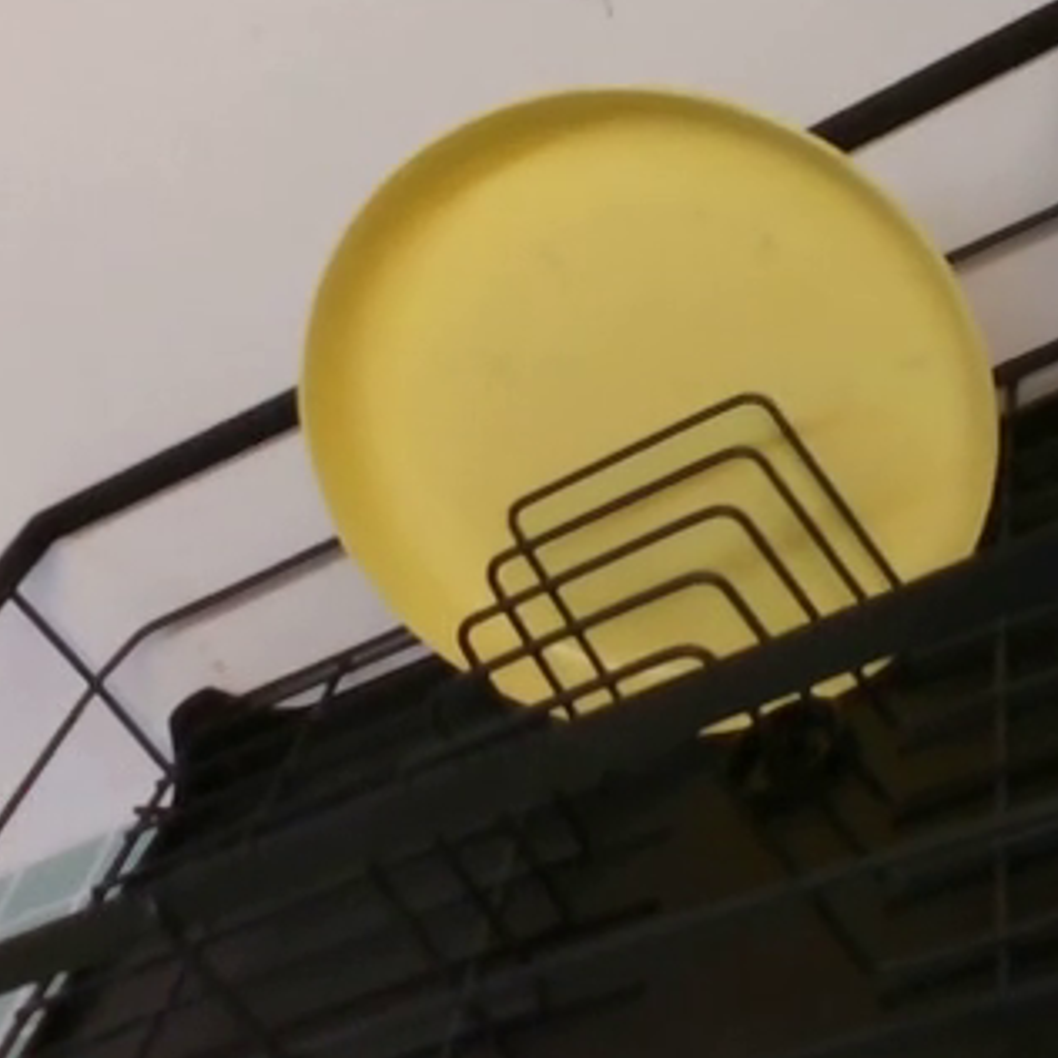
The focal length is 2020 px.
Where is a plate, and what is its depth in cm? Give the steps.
Location: (627, 373)
Edges: (324, 501), (935, 251)
Apparent size = sqrt((935 - 324)**2 + (501 - 251)**2) = 660 px
True size ~ 18.1 cm
Depth = focal length * true size / apparent size = 2020 * 18.1 / 660 = 55.4 cm
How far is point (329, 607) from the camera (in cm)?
65.0
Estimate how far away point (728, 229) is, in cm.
51.5
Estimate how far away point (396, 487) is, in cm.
56.7
